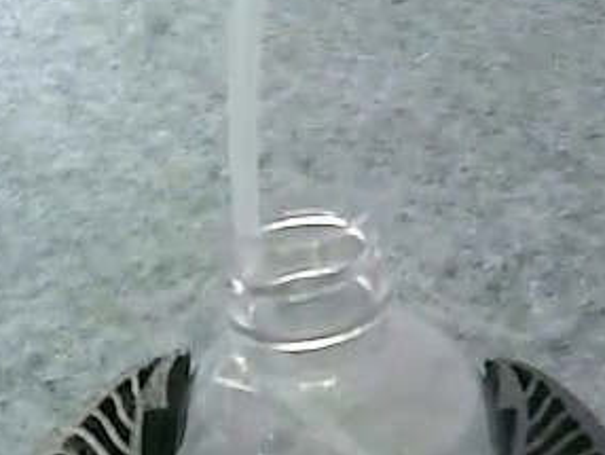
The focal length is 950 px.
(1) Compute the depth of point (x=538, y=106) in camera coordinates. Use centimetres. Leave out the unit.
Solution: 39.2
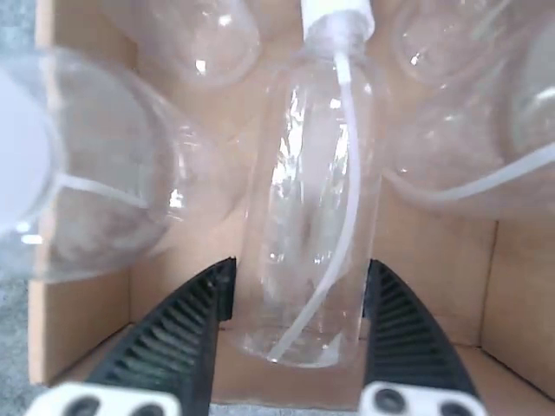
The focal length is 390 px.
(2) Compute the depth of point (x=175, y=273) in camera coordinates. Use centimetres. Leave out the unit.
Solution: 18.7
